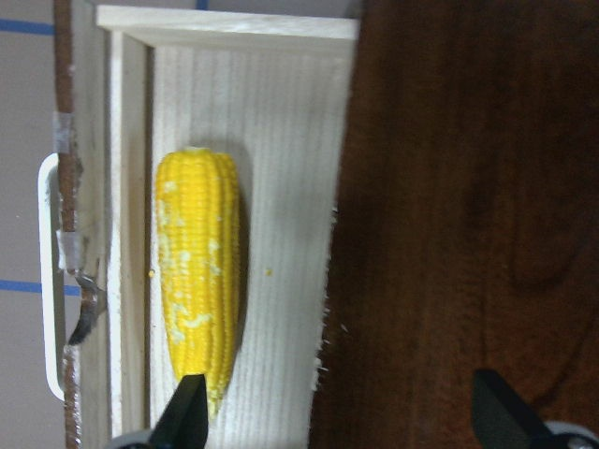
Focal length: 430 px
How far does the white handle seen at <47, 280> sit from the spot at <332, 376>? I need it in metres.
0.19 metres
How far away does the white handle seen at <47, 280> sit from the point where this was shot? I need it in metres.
0.28 metres
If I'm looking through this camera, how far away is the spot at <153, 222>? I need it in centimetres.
30 centimetres
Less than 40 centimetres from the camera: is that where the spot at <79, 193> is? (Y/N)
Y
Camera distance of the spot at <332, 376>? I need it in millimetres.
222 millimetres
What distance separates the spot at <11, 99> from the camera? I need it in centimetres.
40 centimetres
